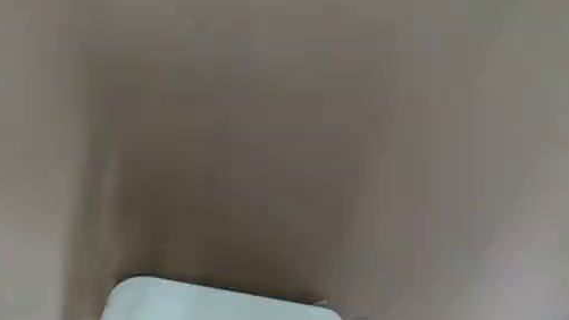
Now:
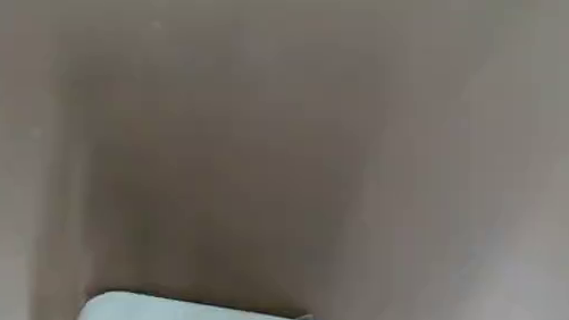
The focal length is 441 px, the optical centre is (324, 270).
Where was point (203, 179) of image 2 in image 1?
[227, 168]
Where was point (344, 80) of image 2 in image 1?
[361, 74]
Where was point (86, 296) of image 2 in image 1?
[114, 280]
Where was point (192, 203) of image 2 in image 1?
[216, 191]
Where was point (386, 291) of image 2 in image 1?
[398, 279]
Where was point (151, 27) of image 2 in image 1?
[183, 25]
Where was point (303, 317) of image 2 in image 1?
[319, 303]
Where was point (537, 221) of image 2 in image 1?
[543, 212]
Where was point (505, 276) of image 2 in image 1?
[513, 266]
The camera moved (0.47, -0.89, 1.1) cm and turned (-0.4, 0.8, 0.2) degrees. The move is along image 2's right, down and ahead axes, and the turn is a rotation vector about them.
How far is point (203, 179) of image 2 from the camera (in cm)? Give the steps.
Same point in image 1: (227, 168)
Lens distortion: small
With the camera's turn undone = (227, 168) rotated by (0.4, -0.8, -0.2) degrees = (220, 165)
Parallax in x = 220 - 203 = 17 px
Pixels from centre = 220 - 324 = -104 px
Depth = (focal length * move right - pixels from centre * move ahead) / parallax = (441 * 0.47 - (-104) * 1.1) / 17 = (207.27 - (-114.4)) / 17 = 321.67 / 17 = 18.9 cm
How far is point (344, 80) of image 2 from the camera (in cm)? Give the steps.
Same point in image 1: (361, 74)
Lens distortion: small
With the camera's turn undone = (361, 74) rotated by (0.4, -0.8, -0.2) degrees = (354, 70)
Parallax in x = 354 - 344 = 10 px
Pixels from centre = 354 - 324 = 30 px
Depth = (focal length * move right - pixels from centre * move ahead) / parallax = (441 * 0.47 - 30 * 1.1) / 10 = (207.27 - 33) / 10 = 174.27 / 10 = 17.4 cm
